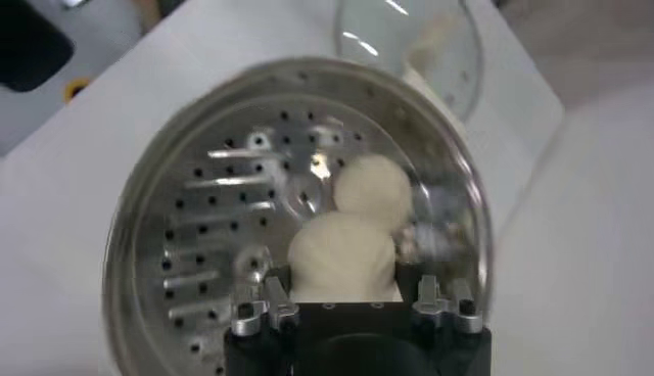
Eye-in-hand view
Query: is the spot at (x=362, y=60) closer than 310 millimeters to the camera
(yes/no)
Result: no
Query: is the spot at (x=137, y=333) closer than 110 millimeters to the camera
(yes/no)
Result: no
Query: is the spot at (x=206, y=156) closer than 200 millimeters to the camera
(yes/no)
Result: no
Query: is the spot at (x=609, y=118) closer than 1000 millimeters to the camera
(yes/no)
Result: yes
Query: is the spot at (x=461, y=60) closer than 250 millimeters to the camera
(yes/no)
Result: no
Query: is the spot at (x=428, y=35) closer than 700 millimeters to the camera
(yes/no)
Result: yes
